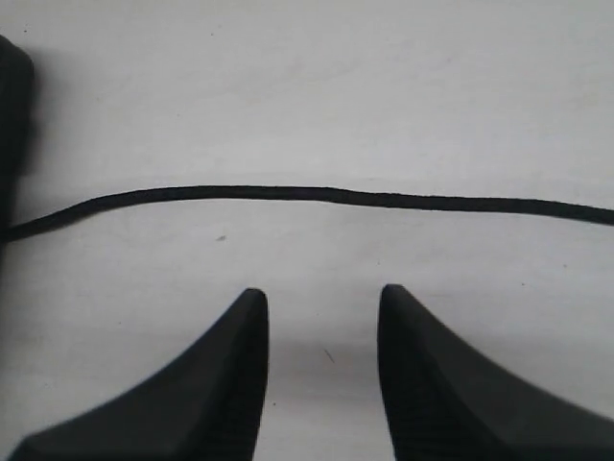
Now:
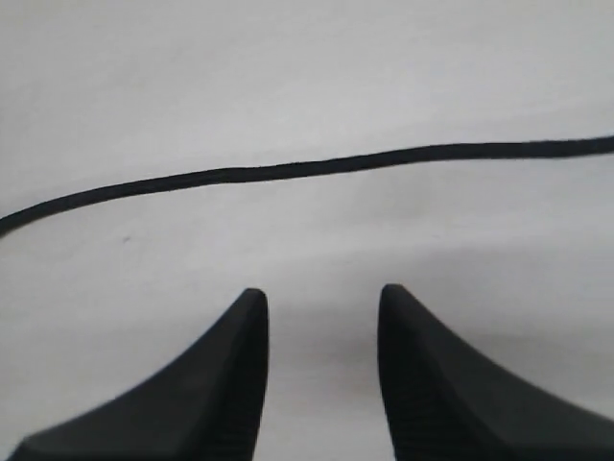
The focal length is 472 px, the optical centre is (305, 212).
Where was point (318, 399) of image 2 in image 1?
hidden
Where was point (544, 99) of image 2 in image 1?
out of view
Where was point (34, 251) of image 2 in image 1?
[123, 234]
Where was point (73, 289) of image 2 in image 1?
[158, 278]
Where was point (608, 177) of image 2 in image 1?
out of view
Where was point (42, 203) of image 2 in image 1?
[141, 190]
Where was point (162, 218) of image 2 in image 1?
[261, 224]
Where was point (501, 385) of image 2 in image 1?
on the gripper
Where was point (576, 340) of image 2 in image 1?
out of view
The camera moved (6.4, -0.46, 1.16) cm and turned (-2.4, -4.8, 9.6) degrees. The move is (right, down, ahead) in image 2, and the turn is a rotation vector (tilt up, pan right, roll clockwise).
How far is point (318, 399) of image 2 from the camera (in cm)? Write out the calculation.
Same point in image 1: hidden, so can't triangulate
Depth ≈ 20.5 cm
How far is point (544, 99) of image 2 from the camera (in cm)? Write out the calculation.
Same point in image 1: out of view, so can't triangulate
Depth ≈ 18.5 cm
